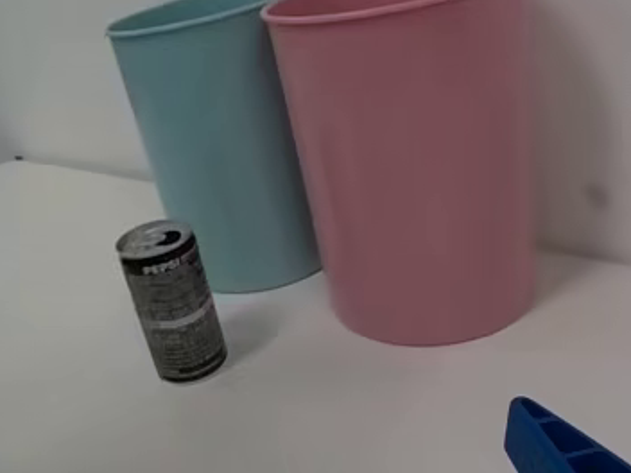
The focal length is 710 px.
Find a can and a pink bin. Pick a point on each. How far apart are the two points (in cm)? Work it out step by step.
Can: at (167, 280), depth ≈ 45.1 cm
Pink bin: at (411, 124), depth ≈ 39.2 cm
Offset across the image ≈ 16.8 cm
Depth offset = 45.1 - 39.2 = 5.9 cm
Distance = √(offset across the image² + depth offset²) = √(16.8² + 5.9²) = 17.8 cm
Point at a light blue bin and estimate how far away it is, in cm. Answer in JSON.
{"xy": [208, 104], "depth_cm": 50.9}
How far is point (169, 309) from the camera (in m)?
0.459
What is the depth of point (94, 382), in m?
0.508
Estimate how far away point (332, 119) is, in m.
0.413
